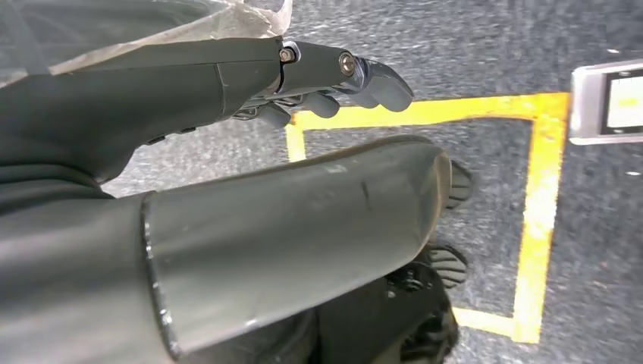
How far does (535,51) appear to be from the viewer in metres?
0.486

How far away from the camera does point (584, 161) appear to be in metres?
0.496

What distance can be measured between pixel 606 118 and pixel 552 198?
138 mm

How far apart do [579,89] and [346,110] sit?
0.377 m

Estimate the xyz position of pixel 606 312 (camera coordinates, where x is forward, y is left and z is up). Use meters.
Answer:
(0.549, -0.480, -0.216)

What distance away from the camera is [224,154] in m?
0.864

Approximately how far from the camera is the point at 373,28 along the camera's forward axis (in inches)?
23.02

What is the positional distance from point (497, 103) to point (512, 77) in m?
0.043

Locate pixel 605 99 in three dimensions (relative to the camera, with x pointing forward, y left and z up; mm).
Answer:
(463, -404, 121)

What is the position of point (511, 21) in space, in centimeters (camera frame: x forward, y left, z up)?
(49.0, -28.5, 24.5)

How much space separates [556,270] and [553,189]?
0.486 feet

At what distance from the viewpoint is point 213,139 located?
2.849ft

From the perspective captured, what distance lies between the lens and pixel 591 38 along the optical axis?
0.453 m

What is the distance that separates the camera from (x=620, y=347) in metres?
0.557

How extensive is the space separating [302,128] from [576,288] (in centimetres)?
59.2

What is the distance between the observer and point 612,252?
1.698ft

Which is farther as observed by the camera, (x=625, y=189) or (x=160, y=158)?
(x=160, y=158)

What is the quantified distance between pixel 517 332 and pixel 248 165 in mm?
689

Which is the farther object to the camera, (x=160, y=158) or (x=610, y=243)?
(x=160, y=158)

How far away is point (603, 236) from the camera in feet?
1.694

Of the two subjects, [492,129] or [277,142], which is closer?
[492,129]
